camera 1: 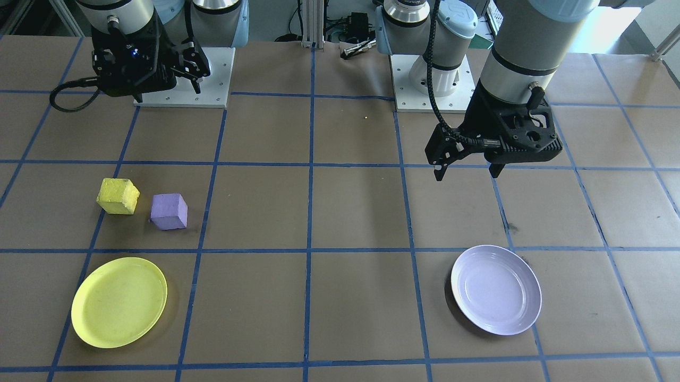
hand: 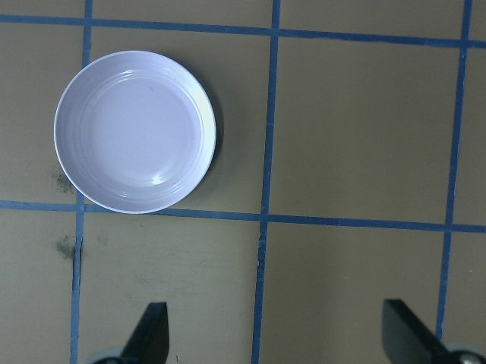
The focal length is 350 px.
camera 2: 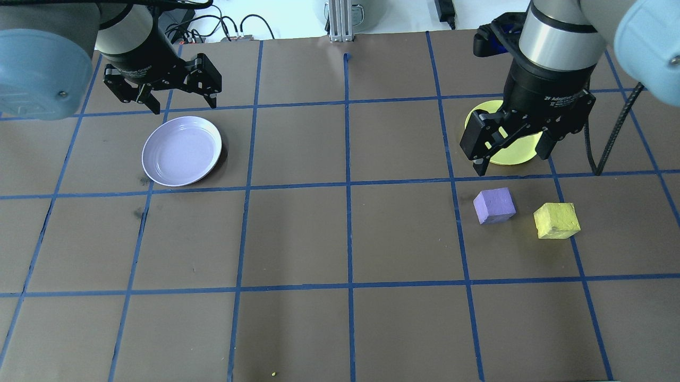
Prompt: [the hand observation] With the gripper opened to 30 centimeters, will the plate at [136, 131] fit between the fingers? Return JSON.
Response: {"answer": true}

